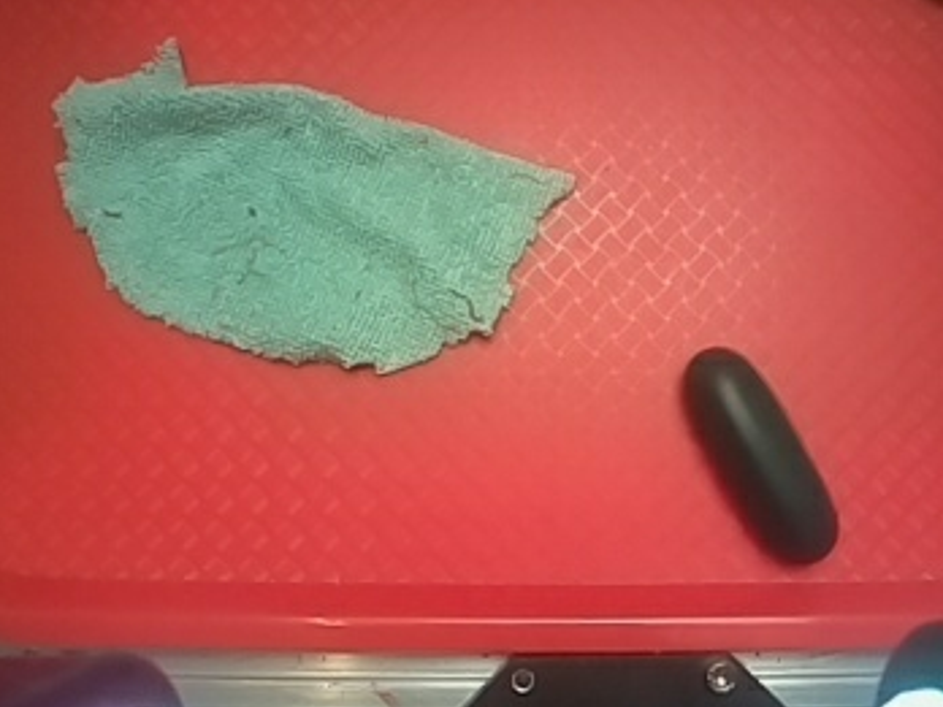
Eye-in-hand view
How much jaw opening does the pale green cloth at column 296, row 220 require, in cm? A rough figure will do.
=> 9 cm
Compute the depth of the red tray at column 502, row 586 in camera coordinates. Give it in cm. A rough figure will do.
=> 29 cm
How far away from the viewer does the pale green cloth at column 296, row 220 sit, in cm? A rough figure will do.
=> 30 cm
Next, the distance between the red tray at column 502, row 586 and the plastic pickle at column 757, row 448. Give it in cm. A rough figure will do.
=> 9 cm
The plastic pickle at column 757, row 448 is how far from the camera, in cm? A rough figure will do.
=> 27 cm
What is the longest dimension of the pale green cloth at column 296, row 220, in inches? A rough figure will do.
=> 6 in
